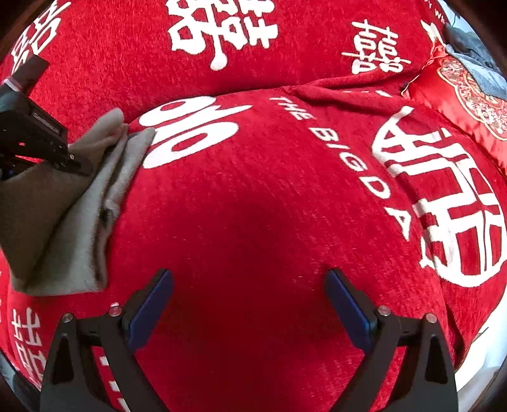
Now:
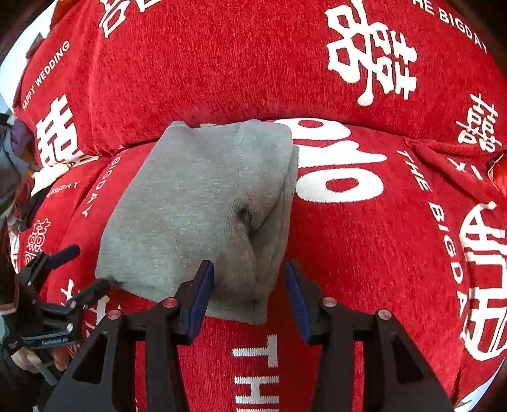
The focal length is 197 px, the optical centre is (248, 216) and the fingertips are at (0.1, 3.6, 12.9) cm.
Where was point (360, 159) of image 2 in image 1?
[217, 116]
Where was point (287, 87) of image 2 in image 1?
[142, 81]
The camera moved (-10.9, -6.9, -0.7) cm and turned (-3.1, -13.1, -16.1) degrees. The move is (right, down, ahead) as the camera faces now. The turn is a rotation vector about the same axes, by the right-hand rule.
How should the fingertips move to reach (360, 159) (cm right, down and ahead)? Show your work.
Same point in image 1: (217, 116)
Lens distortion: too large to triangulate
Depth ≈ 24.3 cm
Right of the camera ≈ 16.2 cm
Down from the camera ≈ -8.2 cm
Offset = (right, down, depth) − fingertips = (16.2, -8.2, 24.3) − (0.1, 3.6, 12.9) = (16.1, -11.8, 11.4) cm
If I closed now, would that point be between the fingertips? no
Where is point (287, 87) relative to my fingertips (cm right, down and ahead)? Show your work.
Same point in image 1: (142, 81)
Lens distortion: too large to triangulate
Depth ≈ 24.9 cm
Right of the camera ≈ 5.9 cm
Down from the camera ≈ -19.6 cm
Offset = (right, down, depth) − fingertips = (5.9, -19.6, 24.9) − (0.1, 3.6, 12.9) = (5.8, -23.2, 12.0) cm
If I closed now, would that point be between the fingertips? no
